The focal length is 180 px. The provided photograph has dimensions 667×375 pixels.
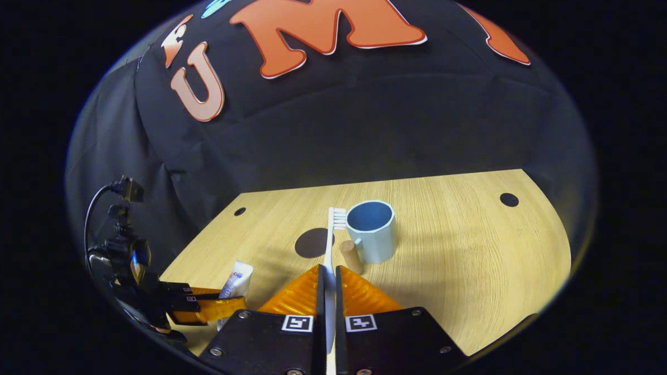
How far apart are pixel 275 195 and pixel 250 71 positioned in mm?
437

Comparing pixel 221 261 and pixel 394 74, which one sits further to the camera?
pixel 221 261

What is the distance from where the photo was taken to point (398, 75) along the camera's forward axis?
0.826ft

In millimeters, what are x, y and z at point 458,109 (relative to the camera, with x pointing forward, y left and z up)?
(265, -255, 180)

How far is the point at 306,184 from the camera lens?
21.87 inches

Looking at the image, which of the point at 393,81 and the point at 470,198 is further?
the point at 470,198

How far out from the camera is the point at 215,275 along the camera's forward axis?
0.32 metres

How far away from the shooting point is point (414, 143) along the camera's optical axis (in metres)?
0.37

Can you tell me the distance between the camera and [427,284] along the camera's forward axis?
8.24 inches

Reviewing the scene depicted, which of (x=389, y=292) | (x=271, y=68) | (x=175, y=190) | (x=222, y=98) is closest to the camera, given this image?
(x=389, y=292)

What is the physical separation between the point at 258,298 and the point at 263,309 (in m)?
0.28

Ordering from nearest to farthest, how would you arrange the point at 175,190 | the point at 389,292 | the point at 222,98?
the point at 389,292
the point at 222,98
the point at 175,190

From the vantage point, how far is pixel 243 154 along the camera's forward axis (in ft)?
1.66

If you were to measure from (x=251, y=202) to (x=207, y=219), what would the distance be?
0.27 m

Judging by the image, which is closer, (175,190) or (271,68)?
(271,68)

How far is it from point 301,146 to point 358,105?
19.0 centimetres

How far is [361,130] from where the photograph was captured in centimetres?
37.2

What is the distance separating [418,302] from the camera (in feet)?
0.62

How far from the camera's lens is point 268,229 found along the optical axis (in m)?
0.44

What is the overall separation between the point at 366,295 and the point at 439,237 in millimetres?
259

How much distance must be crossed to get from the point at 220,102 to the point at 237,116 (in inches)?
3.02

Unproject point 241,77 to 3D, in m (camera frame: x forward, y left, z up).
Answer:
(0.300, 0.209, 0.290)

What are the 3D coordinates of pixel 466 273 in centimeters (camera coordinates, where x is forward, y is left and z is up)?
(19.4, -21.4, -15.1)
